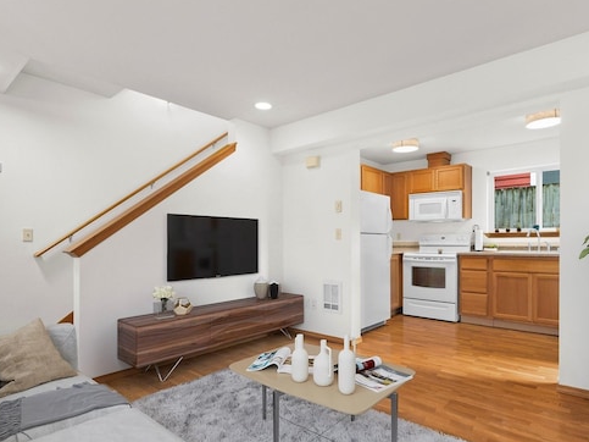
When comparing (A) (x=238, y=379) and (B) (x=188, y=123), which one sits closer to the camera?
(A) (x=238, y=379)

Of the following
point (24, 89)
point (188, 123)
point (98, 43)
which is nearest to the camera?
point (98, 43)

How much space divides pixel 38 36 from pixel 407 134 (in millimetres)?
3009

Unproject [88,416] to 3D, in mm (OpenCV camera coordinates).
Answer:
(-976, 934, 1749)

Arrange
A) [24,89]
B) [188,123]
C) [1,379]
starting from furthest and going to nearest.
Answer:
[188,123] > [24,89] > [1,379]

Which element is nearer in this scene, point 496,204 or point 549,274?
point 549,274

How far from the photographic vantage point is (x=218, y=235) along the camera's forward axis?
4.02 meters

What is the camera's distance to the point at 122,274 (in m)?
3.29

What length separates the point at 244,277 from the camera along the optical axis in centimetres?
424

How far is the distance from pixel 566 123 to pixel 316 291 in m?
2.94

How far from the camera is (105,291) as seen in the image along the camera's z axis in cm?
317

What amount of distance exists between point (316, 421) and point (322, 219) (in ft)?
7.91

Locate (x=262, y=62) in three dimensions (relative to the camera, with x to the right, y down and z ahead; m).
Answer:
(-0.24, -1.21, 2.85)

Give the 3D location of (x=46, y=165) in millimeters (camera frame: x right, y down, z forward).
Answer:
(-2403, -535, 3715)

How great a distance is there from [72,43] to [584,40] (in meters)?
3.49

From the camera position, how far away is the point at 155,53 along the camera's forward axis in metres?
2.74

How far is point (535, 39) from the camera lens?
2439mm

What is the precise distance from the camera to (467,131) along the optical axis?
14.9ft

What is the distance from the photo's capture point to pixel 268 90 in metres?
3.38

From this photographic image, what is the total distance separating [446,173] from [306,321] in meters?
3.12

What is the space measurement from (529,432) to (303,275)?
111 inches

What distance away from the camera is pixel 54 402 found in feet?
6.07

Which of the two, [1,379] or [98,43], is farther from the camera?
[98,43]
